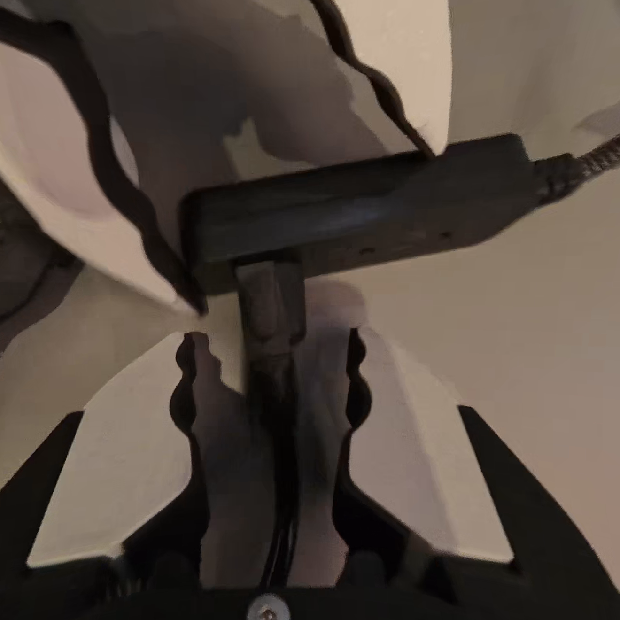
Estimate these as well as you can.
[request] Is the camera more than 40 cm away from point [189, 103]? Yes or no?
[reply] No
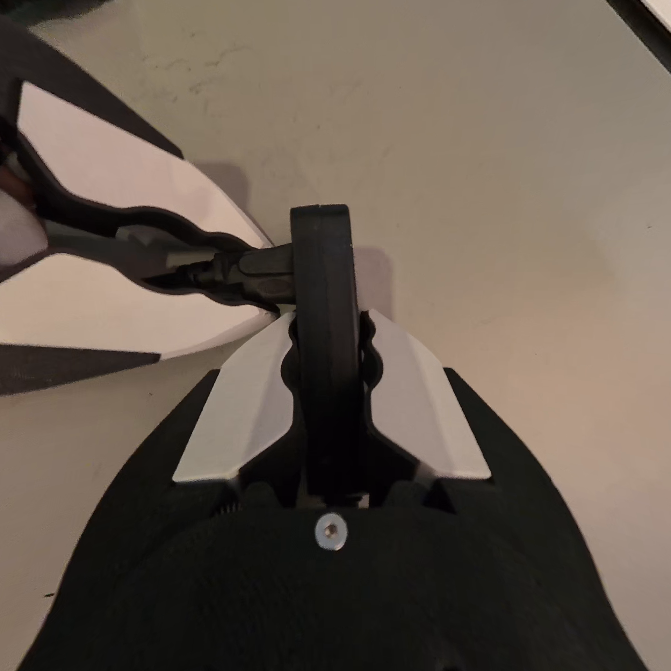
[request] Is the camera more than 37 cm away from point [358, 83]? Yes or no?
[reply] No
